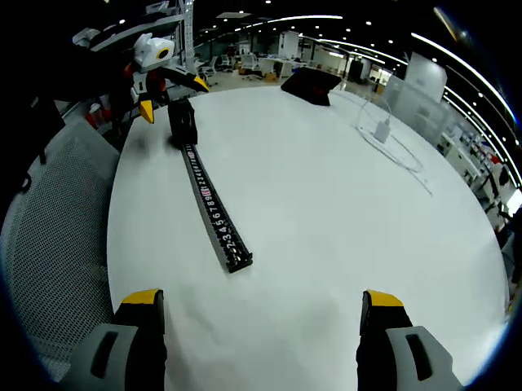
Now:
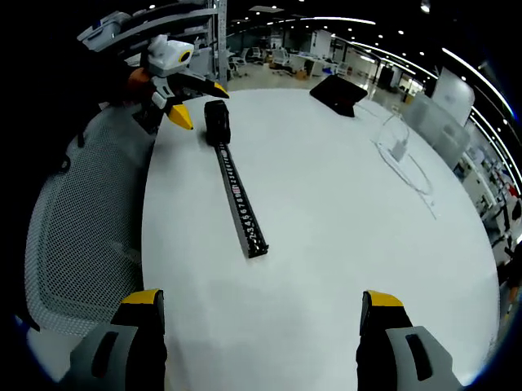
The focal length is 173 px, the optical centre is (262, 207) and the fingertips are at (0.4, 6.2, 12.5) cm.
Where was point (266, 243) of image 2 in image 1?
[249, 251]
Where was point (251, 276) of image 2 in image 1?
[234, 291]
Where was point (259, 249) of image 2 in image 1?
[241, 260]
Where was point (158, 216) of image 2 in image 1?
[123, 231]
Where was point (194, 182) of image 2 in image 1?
[160, 189]
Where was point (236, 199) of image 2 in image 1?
[206, 202]
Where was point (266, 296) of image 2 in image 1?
[252, 308]
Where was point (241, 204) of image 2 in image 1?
[212, 208]
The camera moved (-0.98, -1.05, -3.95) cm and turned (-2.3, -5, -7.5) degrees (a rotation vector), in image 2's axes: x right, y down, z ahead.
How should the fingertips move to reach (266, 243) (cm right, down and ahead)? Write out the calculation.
Same point in image 1: (249, 251)
Lens distortion: small
Without the rotation = (249, 251) rotated by (2.3, 5, 7.5) degrees = (259, 242)
Shift in x = 259 - 266 = -7 px, too small to triangulate
Estimated depth ≈ 21.2 cm
Right of the camera = (x - centre x) · depth / focal length = (266 - 262) · 21.2 / 173 = 0.5 cm
Down from the camera = (y - centre y) · depth / focal length = (243 - 207) · 21.2 / 173 = 4.4 cm
From the fingertips = (right, down, depth) - fingertips = (0.5, 4.4, 21.2) - (0.4, 6.2, 12.5) = (0.1, -1.8, 8.7) cm
If I closed now, would that point be between the fingertips? no
